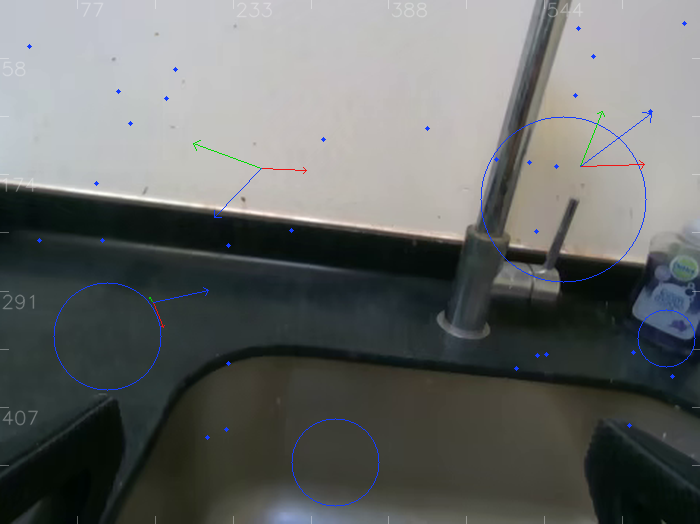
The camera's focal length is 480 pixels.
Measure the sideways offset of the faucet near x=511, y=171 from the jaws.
right by 117 mm
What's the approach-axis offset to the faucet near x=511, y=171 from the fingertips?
about 295 mm
